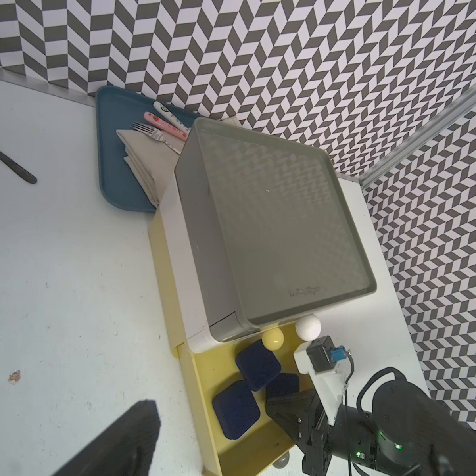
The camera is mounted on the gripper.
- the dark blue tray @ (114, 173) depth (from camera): 16.1 inches
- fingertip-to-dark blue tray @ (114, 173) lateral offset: left by 9.5 inches
